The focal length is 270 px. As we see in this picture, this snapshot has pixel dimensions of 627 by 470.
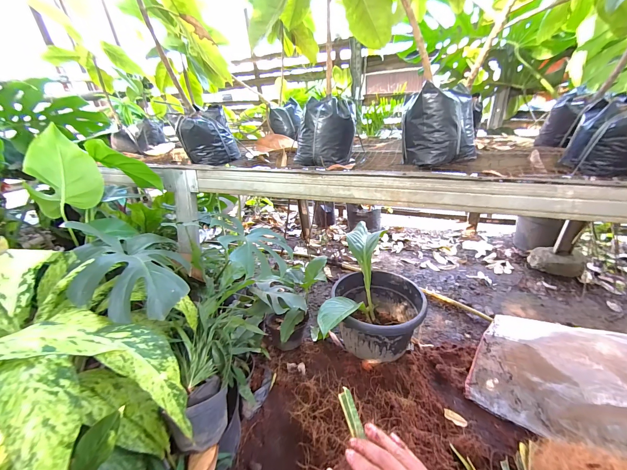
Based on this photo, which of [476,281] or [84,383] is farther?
[476,281]

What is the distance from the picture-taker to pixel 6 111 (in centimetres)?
119.0

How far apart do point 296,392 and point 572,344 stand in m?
0.83

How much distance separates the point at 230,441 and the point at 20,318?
22.09 inches

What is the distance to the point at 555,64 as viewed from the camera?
135.4cm

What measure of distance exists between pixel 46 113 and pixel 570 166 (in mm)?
2158

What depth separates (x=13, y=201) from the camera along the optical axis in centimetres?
155.0

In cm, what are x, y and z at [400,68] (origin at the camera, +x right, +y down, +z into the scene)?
(51.8, -99.3, 162.2)

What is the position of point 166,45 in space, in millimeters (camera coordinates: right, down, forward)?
(-716, -926, 1330)

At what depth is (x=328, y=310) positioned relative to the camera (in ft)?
3.03

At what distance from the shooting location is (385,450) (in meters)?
0.31

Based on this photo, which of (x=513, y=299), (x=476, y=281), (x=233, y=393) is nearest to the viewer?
(x=233, y=393)

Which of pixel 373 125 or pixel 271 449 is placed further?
pixel 373 125

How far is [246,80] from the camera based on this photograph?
202.5cm

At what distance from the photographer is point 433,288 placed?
1.40m

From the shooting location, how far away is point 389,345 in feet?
2.98

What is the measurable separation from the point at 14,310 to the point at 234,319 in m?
0.48

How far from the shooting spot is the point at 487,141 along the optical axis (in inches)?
47.25

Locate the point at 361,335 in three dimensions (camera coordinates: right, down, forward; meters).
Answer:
(0.161, 0.337, 0.913)

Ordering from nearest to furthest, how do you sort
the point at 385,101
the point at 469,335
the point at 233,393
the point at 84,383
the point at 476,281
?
the point at 84,383 → the point at 233,393 → the point at 469,335 → the point at 476,281 → the point at 385,101

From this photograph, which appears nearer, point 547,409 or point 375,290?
point 547,409

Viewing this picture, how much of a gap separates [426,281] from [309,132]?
1.04 metres

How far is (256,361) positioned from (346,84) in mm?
1707
